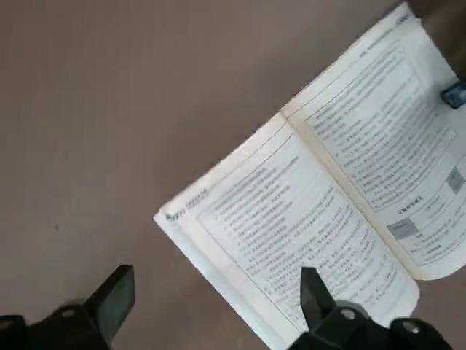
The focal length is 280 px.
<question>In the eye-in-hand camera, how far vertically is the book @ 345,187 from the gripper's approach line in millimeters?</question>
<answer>Up 26 mm</answer>
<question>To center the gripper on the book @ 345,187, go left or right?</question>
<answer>Right</answer>
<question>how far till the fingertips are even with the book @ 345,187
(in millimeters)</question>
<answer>131 mm</answer>
